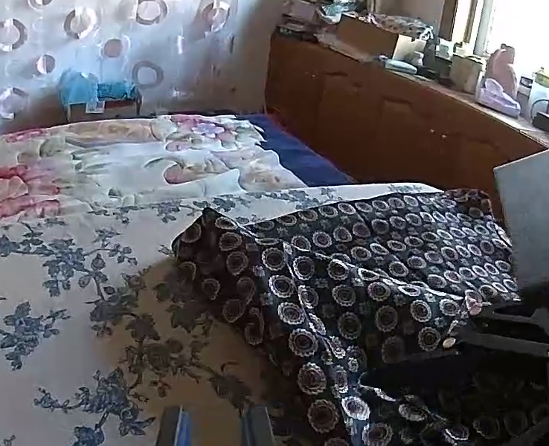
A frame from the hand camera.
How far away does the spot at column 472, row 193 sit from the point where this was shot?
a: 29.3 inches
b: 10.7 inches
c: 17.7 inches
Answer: c
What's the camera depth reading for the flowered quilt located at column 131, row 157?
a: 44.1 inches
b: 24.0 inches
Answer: a
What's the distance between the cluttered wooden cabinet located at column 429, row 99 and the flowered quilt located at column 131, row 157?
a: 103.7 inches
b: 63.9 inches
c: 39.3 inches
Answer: c
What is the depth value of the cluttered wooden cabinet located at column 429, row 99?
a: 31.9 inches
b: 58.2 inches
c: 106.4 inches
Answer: b
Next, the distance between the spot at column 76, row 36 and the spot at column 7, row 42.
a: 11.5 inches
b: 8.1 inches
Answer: a
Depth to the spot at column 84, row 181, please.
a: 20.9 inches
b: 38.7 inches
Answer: b
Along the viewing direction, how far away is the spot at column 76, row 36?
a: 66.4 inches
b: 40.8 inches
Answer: a
